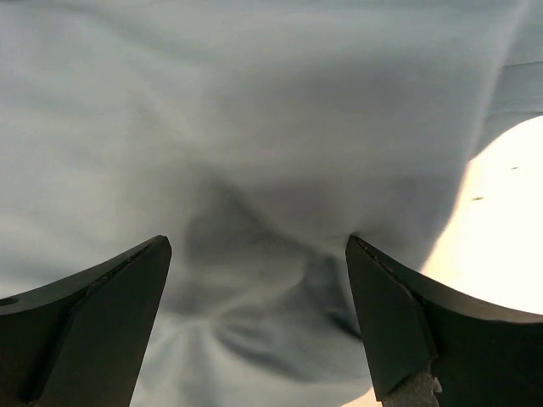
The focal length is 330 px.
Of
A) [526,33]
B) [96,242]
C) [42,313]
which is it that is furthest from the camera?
[96,242]

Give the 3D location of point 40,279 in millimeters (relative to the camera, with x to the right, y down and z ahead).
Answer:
(-141, 43, 200)

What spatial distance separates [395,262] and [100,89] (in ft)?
0.497

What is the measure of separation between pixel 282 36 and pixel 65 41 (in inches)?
3.84

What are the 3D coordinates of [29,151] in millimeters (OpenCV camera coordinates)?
(-125, -29, 169)

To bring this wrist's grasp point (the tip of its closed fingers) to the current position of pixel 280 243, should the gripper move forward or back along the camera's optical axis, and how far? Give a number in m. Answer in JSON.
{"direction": "forward", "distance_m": 0.031}

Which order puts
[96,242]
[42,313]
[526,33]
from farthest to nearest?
1. [96,242]
2. [526,33]
3. [42,313]

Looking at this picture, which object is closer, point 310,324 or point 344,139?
point 344,139

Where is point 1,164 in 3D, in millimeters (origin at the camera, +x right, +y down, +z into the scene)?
(-141, -23, 172)

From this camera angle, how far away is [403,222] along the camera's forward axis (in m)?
0.174

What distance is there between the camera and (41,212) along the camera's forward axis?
0.183 metres

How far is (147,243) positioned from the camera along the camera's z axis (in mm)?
132

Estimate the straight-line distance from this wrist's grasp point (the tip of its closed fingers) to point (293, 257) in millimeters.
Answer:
39

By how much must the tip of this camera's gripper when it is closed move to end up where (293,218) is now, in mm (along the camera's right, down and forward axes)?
(18, -12, 23)

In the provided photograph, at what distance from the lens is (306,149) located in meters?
0.161

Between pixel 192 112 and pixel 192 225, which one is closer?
pixel 192 112

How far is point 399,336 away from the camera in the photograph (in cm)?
9.1

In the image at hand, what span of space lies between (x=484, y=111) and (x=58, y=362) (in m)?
0.185

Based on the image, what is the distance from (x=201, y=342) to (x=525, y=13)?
23.2 cm

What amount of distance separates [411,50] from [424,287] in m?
0.109

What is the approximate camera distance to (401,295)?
89mm

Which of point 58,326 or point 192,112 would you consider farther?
point 192,112

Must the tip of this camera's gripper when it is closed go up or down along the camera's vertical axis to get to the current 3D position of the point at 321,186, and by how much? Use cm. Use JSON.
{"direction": "up", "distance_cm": 2.8}

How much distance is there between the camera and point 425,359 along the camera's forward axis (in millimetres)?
76

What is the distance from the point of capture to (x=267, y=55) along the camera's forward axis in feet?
0.493

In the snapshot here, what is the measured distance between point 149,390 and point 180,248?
115mm

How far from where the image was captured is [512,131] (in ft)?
0.518
